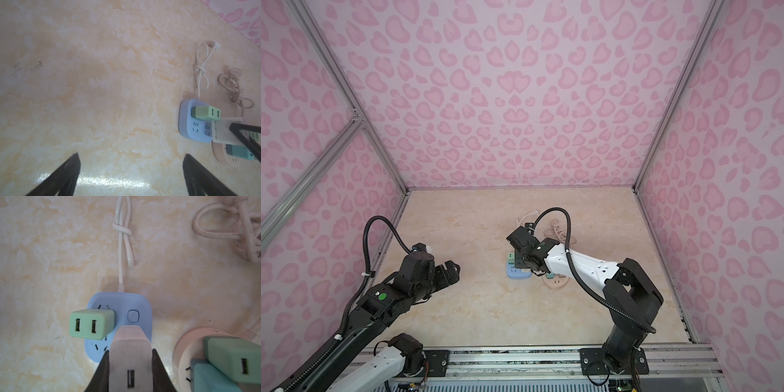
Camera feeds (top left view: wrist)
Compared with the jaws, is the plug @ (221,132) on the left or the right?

Right

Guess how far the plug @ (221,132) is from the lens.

9.7 in

